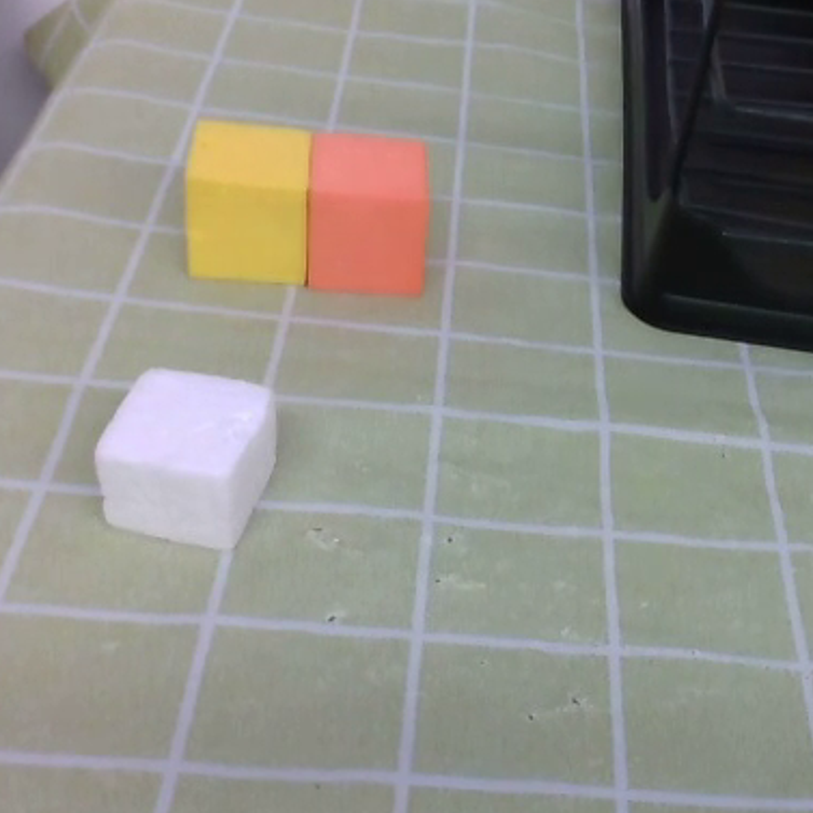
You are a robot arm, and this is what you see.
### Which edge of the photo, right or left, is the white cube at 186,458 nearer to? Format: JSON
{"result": "left"}

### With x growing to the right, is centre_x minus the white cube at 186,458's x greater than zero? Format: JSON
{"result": "yes"}

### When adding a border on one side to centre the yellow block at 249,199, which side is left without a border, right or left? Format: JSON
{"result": "right"}

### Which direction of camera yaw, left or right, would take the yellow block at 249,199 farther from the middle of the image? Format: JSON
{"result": "right"}

